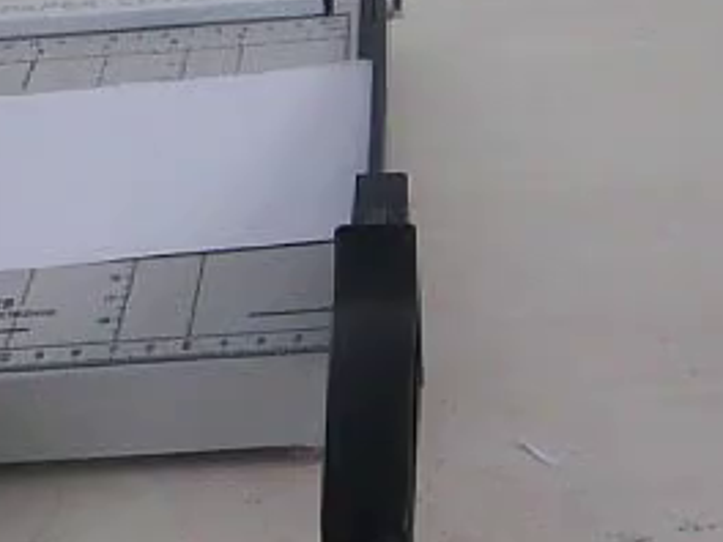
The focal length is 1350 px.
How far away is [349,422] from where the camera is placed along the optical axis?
277mm

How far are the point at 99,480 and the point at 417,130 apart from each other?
206 mm

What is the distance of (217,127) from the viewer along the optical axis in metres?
0.463

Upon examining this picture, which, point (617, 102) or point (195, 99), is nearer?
point (195, 99)

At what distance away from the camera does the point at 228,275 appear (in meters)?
0.393

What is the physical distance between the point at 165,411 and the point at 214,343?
2.4cm

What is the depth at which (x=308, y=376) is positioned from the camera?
0.362m

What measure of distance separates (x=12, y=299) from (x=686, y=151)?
24.6 centimetres

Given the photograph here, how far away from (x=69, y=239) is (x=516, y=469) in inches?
6.04

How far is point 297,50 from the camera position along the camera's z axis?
0.504m

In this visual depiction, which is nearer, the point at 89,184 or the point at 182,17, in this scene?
the point at 89,184

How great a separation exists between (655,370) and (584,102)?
0.164 metres

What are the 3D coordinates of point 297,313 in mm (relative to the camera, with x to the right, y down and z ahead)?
(-18, 12, 375)

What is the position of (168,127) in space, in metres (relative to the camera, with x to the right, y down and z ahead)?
(-0.066, -0.049, 0.467)

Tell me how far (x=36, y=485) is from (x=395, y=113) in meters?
0.224

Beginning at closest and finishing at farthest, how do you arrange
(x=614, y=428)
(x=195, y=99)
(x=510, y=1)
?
(x=614, y=428)
(x=195, y=99)
(x=510, y=1)

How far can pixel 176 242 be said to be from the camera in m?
0.409

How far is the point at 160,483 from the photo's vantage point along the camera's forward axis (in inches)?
14.88

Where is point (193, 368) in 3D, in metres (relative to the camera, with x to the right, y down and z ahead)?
(-0.045, 0.026, 0.361)

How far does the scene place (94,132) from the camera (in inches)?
18.42

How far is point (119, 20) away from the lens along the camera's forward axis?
0.530 m

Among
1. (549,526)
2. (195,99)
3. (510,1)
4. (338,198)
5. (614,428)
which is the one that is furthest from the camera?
(510,1)

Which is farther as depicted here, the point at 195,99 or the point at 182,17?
the point at 182,17
